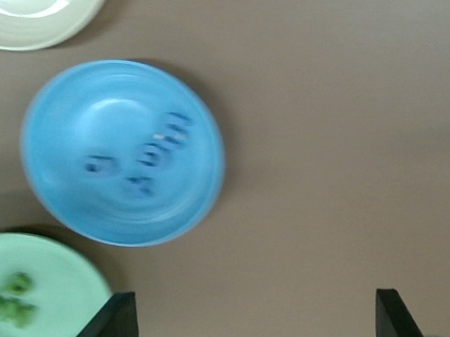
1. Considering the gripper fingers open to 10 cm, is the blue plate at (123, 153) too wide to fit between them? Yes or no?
Yes.
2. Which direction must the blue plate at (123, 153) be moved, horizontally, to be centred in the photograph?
Right.
